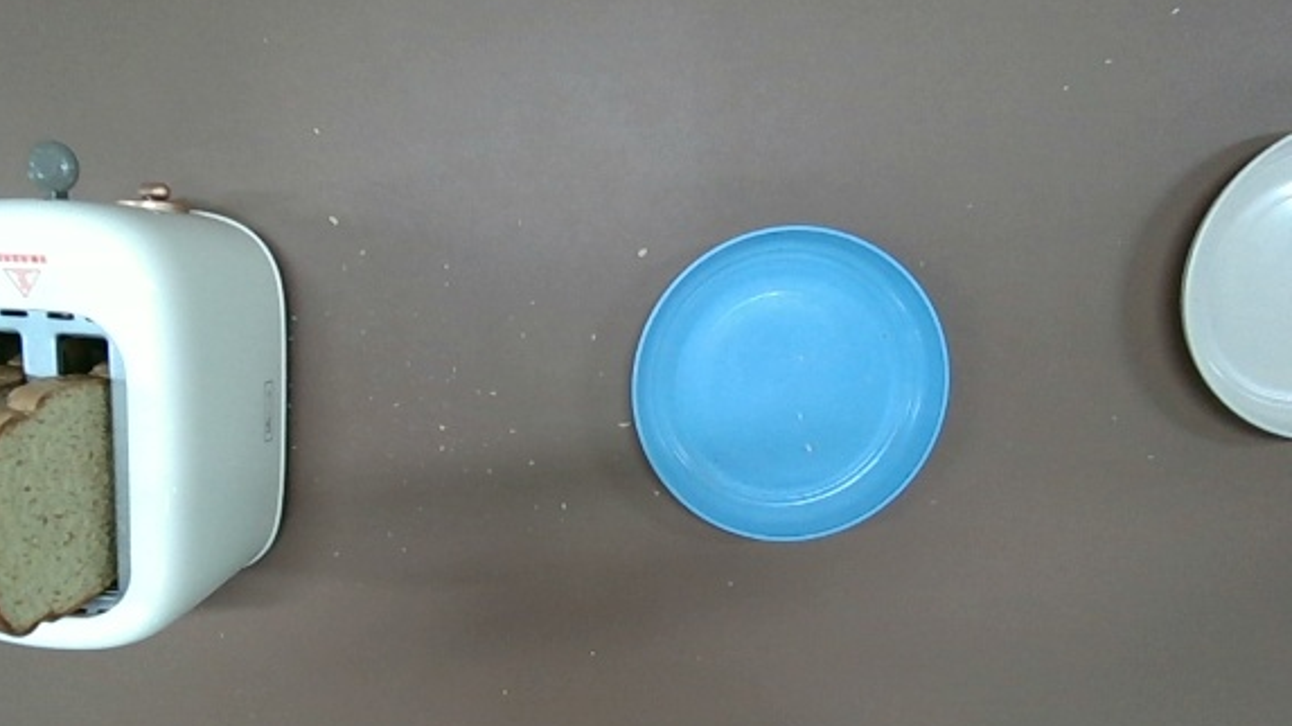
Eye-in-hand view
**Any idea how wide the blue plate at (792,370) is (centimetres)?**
19.7 centimetres

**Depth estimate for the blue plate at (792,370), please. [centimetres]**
56.1 centimetres

